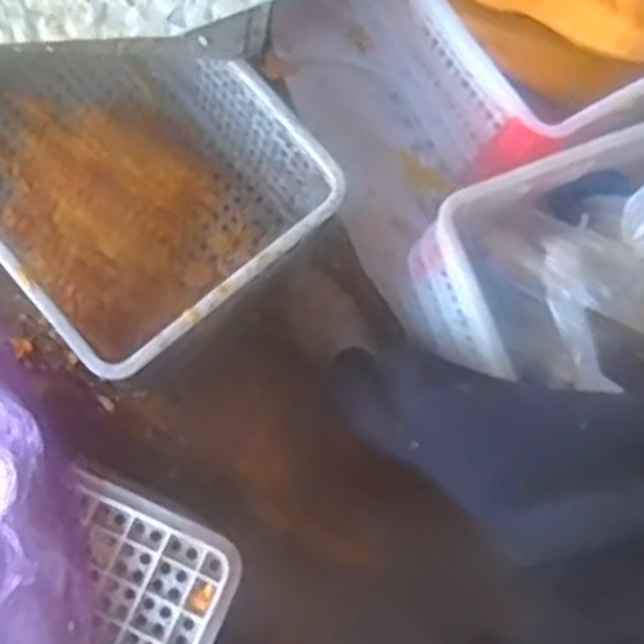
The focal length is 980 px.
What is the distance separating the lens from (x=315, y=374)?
1307 mm

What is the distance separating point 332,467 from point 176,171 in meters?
0.443

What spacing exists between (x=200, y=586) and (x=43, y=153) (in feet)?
1.954

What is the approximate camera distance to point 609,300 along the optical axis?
106.7cm

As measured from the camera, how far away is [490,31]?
4.064ft

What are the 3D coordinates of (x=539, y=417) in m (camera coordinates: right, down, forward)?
(0.168, 0.074, 0.811)

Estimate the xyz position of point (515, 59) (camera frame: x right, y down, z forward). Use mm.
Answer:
(240, -332, 1269)

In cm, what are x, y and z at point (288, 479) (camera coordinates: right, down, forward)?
(-4.8, 20.8, 131.5)

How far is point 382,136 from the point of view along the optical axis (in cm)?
140.7

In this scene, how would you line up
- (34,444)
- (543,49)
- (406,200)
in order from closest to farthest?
(34,444), (543,49), (406,200)

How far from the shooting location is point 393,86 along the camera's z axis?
4.586 ft

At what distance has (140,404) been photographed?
125.0 cm

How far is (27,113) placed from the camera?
1263 mm

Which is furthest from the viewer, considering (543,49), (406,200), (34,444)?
(406,200)

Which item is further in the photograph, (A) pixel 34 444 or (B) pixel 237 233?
(B) pixel 237 233

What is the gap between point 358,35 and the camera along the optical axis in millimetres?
1395

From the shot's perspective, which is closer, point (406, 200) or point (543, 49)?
point (543, 49)

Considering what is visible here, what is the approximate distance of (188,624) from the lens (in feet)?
3.194

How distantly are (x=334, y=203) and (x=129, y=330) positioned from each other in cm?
34.1

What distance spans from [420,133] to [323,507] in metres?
0.535

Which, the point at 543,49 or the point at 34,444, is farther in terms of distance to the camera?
the point at 543,49

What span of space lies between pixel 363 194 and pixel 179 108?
292mm

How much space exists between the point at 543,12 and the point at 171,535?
723 millimetres
